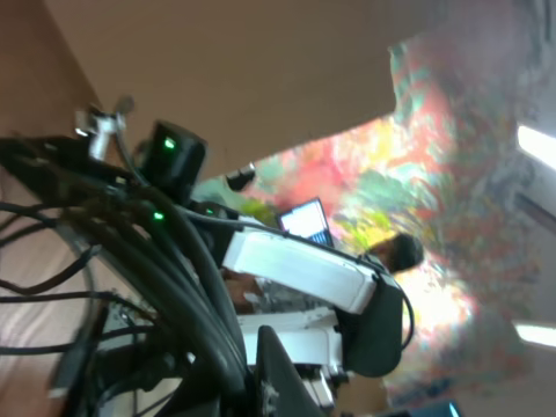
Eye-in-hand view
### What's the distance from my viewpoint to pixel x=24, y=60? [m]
0.588 m.

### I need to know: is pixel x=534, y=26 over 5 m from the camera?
No.

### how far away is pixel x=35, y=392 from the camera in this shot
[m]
0.410 m.

